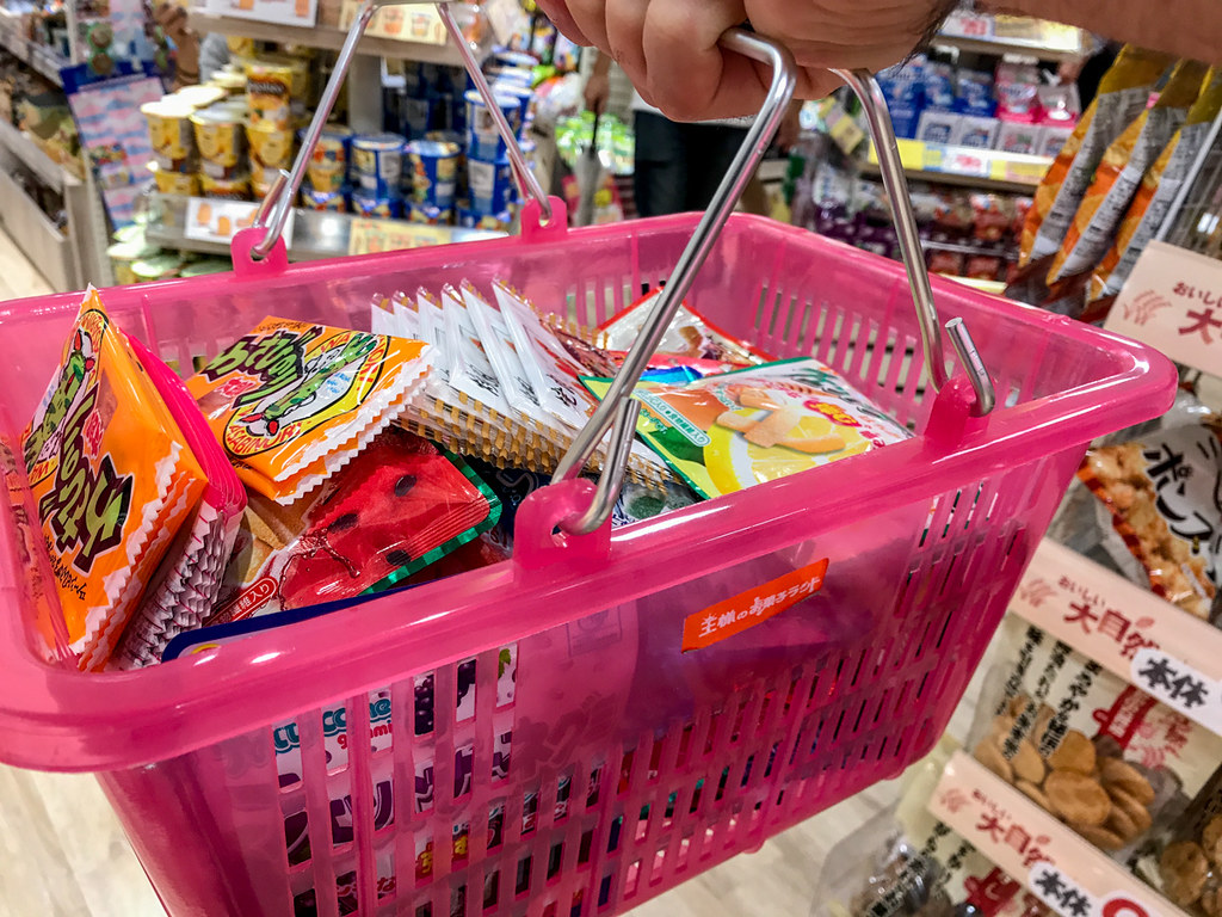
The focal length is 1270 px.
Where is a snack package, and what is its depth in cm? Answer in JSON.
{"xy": [106, 481], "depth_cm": 41.0}
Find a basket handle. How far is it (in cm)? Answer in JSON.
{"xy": [705, 245], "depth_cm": 37.5}
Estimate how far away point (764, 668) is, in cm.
46.4
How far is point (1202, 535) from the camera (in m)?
0.607
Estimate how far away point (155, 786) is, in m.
0.371
